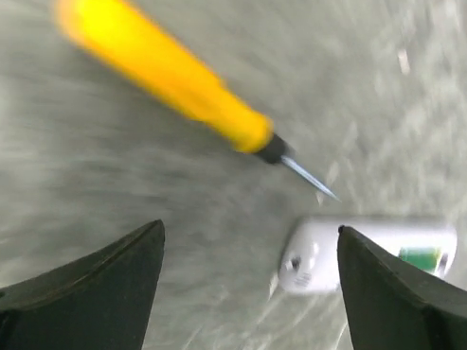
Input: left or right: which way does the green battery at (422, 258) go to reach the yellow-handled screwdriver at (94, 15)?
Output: left
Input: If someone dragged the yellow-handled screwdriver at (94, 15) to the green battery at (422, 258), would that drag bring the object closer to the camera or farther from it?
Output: farther
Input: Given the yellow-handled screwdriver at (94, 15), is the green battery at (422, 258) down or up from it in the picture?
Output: down
